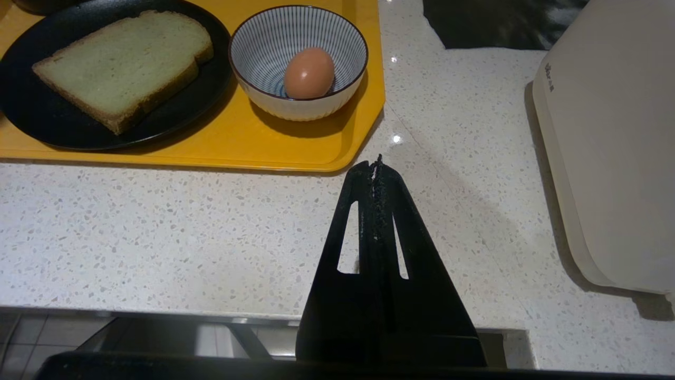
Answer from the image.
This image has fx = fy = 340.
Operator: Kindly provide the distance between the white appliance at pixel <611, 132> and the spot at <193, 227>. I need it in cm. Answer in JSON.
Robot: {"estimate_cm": 30.9}
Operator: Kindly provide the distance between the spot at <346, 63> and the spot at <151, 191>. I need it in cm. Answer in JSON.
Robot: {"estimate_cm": 19.9}
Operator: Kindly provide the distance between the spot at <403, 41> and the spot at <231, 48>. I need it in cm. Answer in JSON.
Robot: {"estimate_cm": 20.4}
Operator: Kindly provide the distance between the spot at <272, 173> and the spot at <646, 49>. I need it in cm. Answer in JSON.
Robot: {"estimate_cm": 27.1}
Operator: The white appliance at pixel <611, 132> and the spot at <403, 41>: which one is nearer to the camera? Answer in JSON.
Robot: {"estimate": "white appliance at pixel <611, 132>"}
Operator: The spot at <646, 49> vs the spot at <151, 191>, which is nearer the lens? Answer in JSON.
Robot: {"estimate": "spot at <646, 49>"}
